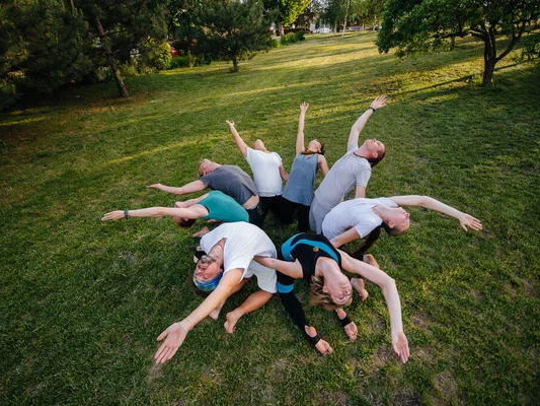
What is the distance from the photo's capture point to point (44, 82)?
799 cm

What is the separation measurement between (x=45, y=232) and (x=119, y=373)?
3709 millimetres

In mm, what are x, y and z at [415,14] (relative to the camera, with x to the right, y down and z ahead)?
(5340, -6866, 9023)

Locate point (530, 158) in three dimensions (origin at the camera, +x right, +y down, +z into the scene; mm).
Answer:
(5943, -1004, 5558)

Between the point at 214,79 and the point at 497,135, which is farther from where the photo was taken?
the point at 214,79

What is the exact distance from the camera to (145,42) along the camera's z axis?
1163 cm

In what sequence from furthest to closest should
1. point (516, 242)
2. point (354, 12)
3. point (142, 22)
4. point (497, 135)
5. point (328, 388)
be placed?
point (354, 12)
point (142, 22)
point (497, 135)
point (516, 242)
point (328, 388)

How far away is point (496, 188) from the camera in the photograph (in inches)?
194

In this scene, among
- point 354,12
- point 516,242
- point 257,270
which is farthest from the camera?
point 354,12

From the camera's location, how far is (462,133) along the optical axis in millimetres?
7020

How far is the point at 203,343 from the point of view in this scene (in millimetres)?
3133

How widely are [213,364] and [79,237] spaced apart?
3.79 meters

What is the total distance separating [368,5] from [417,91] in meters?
30.7

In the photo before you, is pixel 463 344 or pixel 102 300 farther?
pixel 102 300

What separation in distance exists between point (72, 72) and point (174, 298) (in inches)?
352

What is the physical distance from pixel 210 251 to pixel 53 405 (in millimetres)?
2319

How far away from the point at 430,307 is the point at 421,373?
0.87m

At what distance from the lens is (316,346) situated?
2941 millimetres

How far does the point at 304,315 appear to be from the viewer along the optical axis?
10.3 feet

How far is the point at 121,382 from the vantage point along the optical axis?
9.43 ft

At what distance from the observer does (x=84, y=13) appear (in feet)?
34.0

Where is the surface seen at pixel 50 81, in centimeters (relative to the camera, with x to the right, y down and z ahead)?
(-696, -384, 814)

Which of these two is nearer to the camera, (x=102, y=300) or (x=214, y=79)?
(x=102, y=300)
